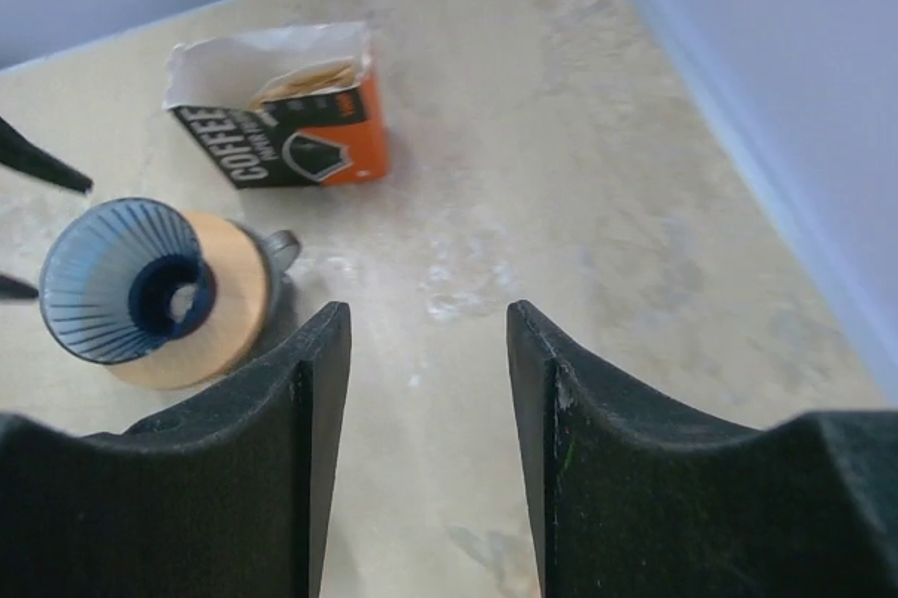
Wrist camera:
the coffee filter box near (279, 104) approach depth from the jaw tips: 9.5 inches
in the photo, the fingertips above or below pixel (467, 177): below
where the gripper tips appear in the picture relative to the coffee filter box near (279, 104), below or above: below
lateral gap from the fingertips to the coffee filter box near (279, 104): 4.0 inches left
